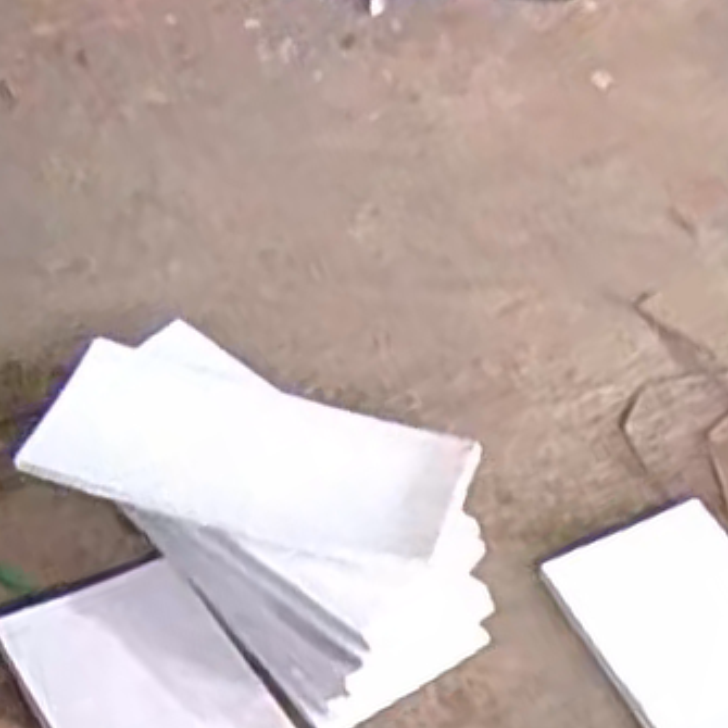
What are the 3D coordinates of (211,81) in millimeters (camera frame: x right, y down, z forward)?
(-152, -283, 1449)

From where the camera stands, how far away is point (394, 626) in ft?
2.90

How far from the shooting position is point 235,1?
4.891ft

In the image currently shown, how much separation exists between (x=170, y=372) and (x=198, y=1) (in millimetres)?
636

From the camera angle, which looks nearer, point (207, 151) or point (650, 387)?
point (650, 387)

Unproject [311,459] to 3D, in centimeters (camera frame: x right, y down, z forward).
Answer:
(-3.4, 6.2, 93.5)

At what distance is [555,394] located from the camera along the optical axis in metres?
1.16

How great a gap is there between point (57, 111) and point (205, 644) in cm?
75.1

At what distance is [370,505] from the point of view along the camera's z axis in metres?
0.91

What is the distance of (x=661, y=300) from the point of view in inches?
48.02

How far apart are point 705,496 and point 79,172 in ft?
2.23

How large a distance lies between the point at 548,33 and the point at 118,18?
0.44 metres

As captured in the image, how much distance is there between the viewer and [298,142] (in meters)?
1.38

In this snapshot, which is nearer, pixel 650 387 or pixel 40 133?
pixel 650 387

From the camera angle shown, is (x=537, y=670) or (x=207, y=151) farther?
(x=207, y=151)

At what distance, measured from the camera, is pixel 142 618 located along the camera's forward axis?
3.140ft

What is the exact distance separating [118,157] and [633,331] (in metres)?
0.51

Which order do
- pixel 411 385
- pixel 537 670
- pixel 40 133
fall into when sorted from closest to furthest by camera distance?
pixel 537 670, pixel 411 385, pixel 40 133

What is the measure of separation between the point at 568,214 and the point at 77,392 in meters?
0.54

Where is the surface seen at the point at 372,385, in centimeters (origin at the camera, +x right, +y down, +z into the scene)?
(0.7, 1.7, 114.2)

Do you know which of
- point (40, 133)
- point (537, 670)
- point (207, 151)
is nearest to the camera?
point (537, 670)

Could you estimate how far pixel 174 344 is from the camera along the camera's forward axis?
1.01m

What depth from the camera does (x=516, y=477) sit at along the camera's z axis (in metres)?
1.07
